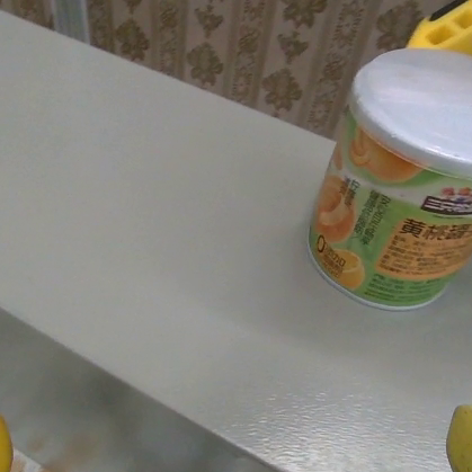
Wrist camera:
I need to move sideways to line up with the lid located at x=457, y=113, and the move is 82 mm right.
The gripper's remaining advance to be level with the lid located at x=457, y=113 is 93 mm.
